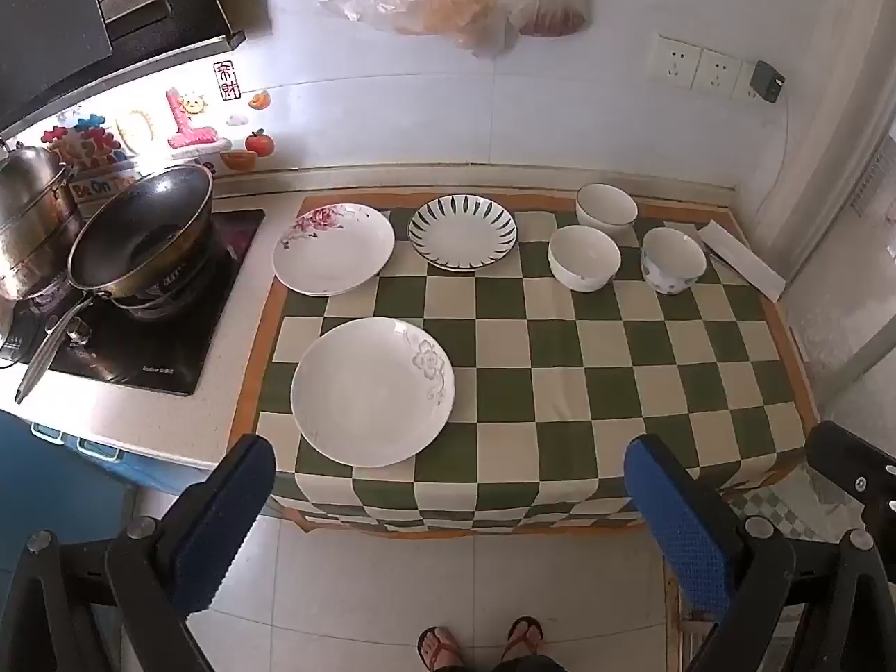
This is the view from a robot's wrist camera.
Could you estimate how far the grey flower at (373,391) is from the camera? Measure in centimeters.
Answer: approximately 57.7 cm
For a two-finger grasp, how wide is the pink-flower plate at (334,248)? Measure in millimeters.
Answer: approximately 218 mm
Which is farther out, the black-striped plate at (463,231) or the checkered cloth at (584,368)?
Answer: the black-striped plate
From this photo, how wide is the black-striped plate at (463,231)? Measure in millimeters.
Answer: approximately 183 mm
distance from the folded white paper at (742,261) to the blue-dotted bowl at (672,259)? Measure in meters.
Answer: approximately 0.188 m
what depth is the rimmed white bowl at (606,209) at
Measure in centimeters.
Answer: approximately 74.7 cm
